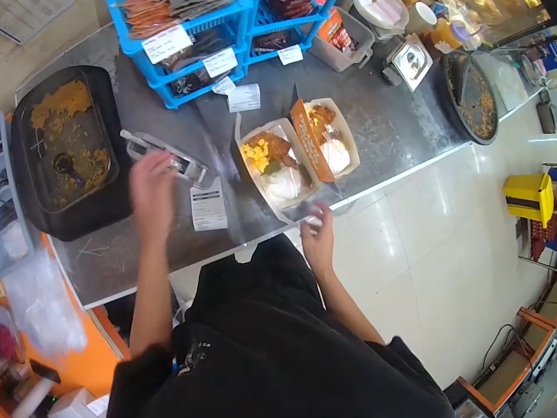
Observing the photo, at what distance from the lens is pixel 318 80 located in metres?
0.63

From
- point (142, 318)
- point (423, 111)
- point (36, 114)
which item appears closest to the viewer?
point (142, 318)

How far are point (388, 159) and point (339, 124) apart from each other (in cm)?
19.1

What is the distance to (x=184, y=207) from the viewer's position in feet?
1.95

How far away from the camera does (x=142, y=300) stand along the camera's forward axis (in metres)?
0.36

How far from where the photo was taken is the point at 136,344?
34.8 centimetres

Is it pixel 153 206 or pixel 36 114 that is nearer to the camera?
pixel 153 206

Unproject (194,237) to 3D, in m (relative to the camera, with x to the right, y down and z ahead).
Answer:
(-0.206, 0.071, 0.605)

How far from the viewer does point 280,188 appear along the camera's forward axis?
0.60 meters

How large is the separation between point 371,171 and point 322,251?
30.5 centimetres

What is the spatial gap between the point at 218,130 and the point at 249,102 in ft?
0.34

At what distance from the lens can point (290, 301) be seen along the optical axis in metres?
0.43

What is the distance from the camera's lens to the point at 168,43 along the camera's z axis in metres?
0.27

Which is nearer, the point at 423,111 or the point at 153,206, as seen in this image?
the point at 153,206

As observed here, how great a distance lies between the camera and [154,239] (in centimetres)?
36.2

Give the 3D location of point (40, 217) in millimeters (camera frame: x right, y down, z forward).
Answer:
(-691, 20, 506)

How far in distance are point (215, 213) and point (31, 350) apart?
93.7 centimetres

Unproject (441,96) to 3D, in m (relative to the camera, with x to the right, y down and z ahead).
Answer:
(0.586, -0.391, 0.704)

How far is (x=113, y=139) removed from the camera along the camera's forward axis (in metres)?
0.56

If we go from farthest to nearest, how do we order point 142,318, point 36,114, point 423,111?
point 423,111
point 36,114
point 142,318

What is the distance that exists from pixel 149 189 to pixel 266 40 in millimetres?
493

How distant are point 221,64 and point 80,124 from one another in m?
0.45
